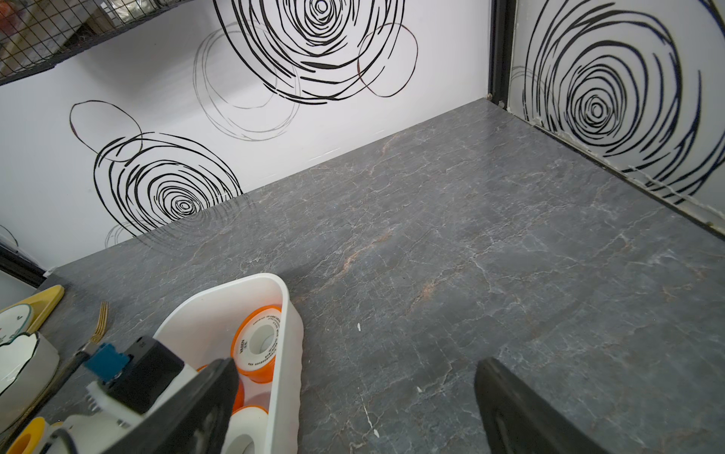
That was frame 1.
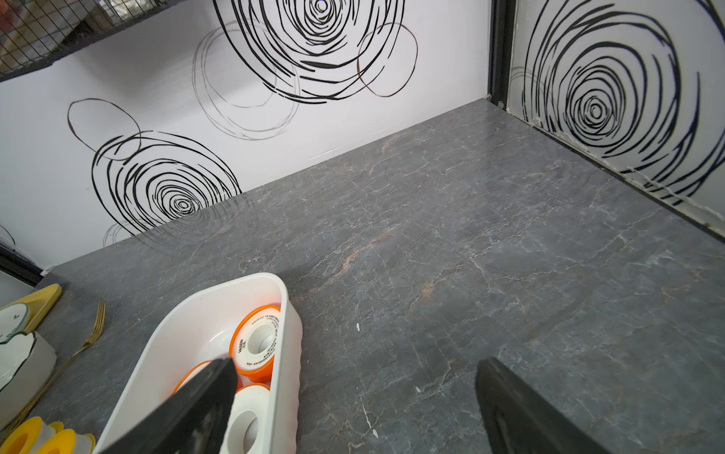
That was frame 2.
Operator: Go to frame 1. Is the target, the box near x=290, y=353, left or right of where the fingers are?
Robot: Left.
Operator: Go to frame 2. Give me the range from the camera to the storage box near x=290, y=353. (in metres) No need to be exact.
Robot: 0.24 metres.
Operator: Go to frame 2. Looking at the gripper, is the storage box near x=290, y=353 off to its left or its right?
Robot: Left.
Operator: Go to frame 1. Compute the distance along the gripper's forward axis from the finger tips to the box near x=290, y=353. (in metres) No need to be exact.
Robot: 0.10 metres.
